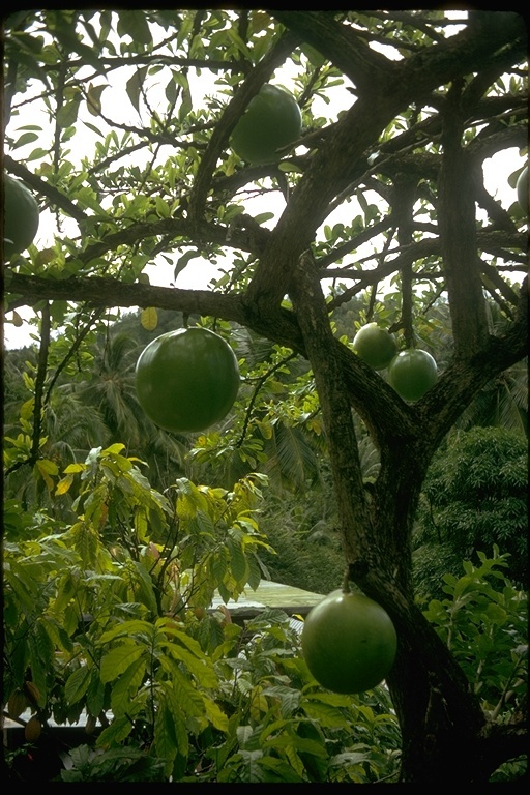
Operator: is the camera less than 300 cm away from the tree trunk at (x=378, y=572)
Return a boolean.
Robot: true
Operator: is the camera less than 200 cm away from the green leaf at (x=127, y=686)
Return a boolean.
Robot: false
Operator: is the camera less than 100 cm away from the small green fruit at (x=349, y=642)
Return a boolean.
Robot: false
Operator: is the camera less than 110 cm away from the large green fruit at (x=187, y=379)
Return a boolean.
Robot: false
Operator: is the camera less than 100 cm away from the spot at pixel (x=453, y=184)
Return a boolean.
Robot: false
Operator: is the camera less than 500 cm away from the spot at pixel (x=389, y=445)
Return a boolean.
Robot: true
